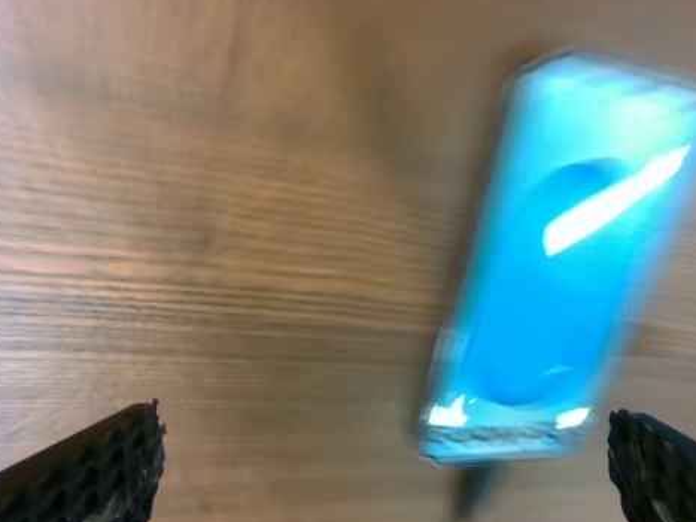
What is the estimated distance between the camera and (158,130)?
128mm

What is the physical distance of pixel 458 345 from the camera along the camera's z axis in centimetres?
16.8

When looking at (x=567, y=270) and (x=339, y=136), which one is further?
(x=567, y=270)

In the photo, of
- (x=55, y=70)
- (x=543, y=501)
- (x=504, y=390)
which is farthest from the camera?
(x=543, y=501)

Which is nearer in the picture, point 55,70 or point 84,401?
point 55,70

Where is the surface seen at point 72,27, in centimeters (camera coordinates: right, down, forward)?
(-6.2, -5.3, 11.6)

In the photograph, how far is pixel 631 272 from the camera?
16.9 centimetres

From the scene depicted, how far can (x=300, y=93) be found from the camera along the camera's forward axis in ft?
0.43

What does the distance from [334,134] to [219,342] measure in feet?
0.24

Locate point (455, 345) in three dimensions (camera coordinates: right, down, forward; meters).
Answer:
(0.038, 0.030, 0.169)

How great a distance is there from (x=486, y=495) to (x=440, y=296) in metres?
0.11

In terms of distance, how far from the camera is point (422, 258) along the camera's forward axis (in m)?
0.16

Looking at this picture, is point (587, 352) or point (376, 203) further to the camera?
point (587, 352)

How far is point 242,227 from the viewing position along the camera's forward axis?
0.465 ft

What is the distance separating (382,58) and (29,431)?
149 mm

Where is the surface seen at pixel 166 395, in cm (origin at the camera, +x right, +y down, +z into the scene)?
(-5.6, 4.2, 15.6)

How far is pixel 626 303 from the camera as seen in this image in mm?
188

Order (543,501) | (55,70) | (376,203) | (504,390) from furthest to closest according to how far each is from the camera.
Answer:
(543,501)
(504,390)
(376,203)
(55,70)

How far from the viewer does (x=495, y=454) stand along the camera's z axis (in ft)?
0.64

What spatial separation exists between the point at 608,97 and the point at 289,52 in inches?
3.80

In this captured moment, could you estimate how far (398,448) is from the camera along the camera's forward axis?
0.19 metres

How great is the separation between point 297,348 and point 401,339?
3.6 cm

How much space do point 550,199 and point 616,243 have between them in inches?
1.38
